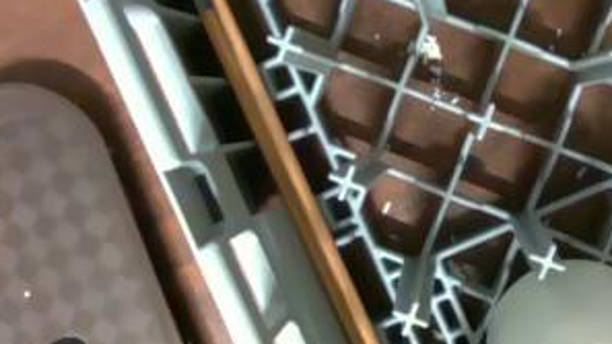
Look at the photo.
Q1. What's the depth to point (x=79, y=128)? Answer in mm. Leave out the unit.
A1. 355

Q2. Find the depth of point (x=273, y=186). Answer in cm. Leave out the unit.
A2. 32.1

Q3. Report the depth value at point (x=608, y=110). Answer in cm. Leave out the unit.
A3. 29.6

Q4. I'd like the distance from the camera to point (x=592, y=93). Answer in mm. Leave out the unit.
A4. 297

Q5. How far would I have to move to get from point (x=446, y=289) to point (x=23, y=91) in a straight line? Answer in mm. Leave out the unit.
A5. 231

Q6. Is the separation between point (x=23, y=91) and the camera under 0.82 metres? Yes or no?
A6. yes

